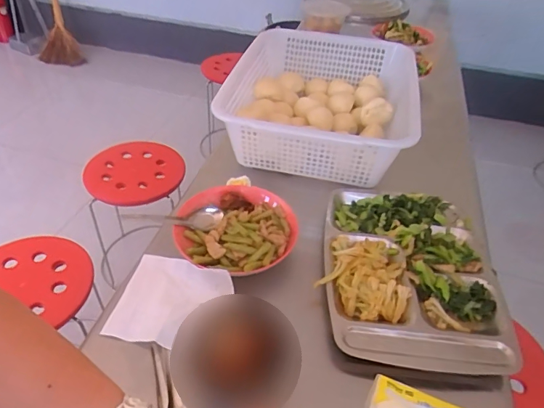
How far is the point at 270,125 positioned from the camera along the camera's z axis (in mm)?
706

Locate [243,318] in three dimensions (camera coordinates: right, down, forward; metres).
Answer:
(-0.034, 0.137, 0.492)

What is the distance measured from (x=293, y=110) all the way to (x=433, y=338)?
555mm

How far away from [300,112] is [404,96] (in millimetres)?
243

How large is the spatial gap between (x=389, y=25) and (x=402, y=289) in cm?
103.0

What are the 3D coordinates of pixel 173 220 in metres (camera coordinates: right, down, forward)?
(-0.157, 0.026, 0.648)

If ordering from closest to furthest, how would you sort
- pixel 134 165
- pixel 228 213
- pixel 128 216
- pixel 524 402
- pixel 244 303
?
1. pixel 244 303
2. pixel 228 213
3. pixel 524 402
4. pixel 134 165
5. pixel 128 216

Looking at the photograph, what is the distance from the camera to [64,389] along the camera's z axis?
0.903ft

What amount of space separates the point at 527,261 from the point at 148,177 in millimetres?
1607

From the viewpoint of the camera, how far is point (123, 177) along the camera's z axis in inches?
49.10

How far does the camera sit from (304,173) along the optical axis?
80.9 centimetres

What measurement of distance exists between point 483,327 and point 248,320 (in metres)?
0.340

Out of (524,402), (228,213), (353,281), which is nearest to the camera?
(353,281)

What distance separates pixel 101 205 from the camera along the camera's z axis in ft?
5.243

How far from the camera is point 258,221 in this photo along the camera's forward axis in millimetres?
663

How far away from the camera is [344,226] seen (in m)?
0.719

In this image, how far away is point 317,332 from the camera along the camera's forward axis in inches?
23.68

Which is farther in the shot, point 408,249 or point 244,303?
point 408,249

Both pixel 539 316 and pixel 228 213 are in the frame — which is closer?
pixel 228 213

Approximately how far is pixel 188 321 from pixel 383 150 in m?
0.426

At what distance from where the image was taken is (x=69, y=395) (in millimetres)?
276

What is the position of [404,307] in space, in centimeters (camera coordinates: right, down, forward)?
(18.7, 14.7, 59.6)

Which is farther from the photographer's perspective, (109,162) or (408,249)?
(109,162)
